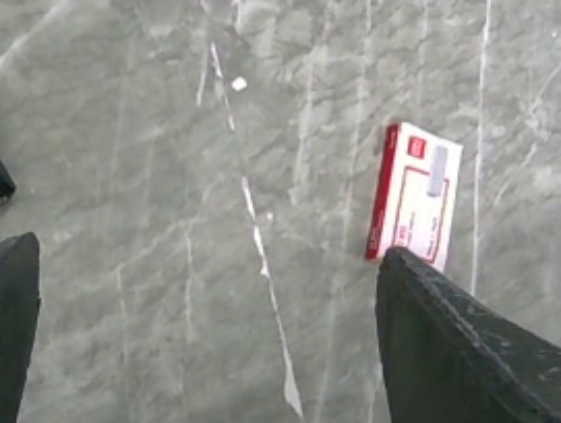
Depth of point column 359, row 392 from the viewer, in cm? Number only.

38.4

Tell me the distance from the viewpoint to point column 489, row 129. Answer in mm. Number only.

432

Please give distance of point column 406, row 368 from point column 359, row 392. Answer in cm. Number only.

26.7

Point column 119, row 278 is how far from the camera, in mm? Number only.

333

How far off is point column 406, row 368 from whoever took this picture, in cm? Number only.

12.5

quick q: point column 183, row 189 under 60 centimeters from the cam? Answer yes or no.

Yes

